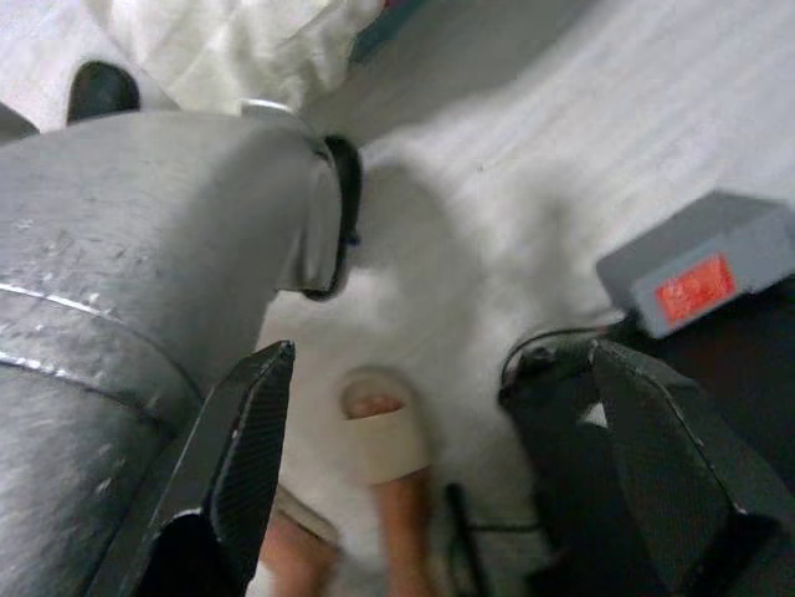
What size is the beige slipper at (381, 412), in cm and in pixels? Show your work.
Physical span ≈ 14.2 cm
Edge pixels: (370, 368), (399, 476)
Apparent span = √((399 − 370)² + (476 − 368)²) = 112 px
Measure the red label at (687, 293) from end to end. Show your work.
Physical span ≈ 7.0 cm
Edge pixels: (662, 307), (730, 271)
Apparent span = √((730 − 662)² + (307 − 271)²) = 77 px
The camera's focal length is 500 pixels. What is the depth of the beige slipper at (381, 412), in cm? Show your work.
Depth = focal length × physical span ÷ apparent span = 500 × 14.2 ÷ 112 = 63.4 cm
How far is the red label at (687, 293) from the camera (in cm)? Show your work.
Depth = focal length × physical span ÷ apparent span = 500 × 7.0 ÷ 77 = 45.5 cm
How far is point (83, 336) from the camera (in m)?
0.087
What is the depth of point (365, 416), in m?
0.671
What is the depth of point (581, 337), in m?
0.623
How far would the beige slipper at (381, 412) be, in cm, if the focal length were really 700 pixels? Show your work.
Depth = focal length × physical span ÷ apparent span = 700 × 14.2 ÷ 112 = 88.8 cm
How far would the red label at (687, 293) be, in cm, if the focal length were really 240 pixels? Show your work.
Depth = focal length × physical span ÷ apparent span = 240 × 7.0 ÷ 77 = 21.8 cm
